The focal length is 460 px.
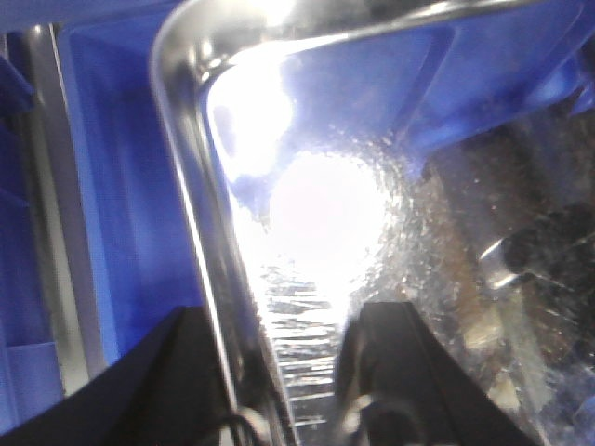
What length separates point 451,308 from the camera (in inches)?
6.83

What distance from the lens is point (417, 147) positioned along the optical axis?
0.614 ft

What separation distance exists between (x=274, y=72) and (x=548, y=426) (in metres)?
0.17

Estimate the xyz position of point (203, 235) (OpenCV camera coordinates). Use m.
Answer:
(-0.025, 0.010, 0.136)

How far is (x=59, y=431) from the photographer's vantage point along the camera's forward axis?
0.211 feet

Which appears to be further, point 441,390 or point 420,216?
point 420,216

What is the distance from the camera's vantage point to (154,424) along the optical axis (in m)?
0.07

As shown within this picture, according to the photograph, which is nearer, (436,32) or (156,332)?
(156,332)

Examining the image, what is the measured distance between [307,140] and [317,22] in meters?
0.04

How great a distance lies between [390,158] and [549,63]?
92 millimetres

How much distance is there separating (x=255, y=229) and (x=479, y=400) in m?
0.09

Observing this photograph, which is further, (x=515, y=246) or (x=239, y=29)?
(x=515, y=246)

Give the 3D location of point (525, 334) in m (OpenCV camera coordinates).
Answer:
(0.092, 0.051, 0.179)

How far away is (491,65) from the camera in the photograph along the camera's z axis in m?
0.20

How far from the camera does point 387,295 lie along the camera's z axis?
0.539ft

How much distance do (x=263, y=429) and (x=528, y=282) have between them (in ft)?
0.40

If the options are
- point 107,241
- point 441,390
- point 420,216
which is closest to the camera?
point 441,390

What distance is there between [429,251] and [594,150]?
0.311 ft

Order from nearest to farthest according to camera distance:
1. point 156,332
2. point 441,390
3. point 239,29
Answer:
point 441,390 < point 156,332 < point 239,29

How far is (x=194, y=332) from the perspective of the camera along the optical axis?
10.4 cm

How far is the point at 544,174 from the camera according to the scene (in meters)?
0.20

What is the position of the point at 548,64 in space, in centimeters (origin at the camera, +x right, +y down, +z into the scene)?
(11.6, -6.2, 20.6)

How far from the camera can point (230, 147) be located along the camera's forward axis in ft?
0.49
